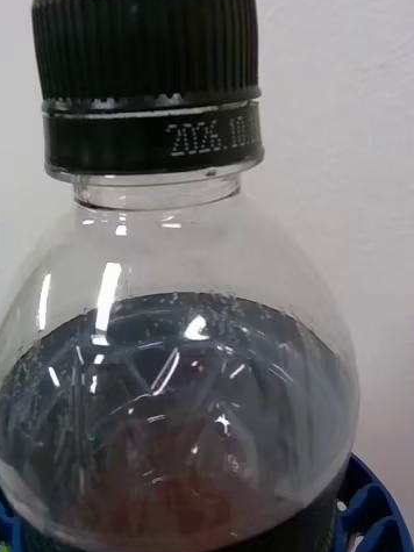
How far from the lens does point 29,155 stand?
310 mm

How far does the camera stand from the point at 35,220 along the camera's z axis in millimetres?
325

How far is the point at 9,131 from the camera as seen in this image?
308mm

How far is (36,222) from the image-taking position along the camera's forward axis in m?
0.326

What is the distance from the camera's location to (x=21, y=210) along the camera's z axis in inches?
12.81

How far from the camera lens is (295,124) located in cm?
28.4

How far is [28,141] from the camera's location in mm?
307

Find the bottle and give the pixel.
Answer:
[170,378]
